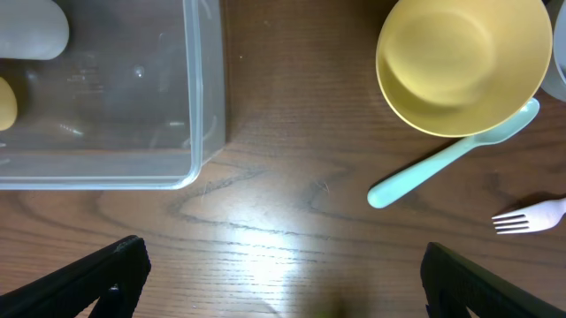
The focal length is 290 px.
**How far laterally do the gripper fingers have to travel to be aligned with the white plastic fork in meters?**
right: 0.229 m

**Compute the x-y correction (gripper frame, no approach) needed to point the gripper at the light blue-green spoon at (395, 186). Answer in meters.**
right: 0.107 m; down: 0.065 m

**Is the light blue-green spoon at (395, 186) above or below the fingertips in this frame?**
above

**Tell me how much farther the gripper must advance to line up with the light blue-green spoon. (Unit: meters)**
0.162 m

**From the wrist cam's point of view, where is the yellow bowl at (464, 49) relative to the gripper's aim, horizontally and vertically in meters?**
right: 0.156 m; up: 0.055 m

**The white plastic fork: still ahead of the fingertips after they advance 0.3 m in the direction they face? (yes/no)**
no

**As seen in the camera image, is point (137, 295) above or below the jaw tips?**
below

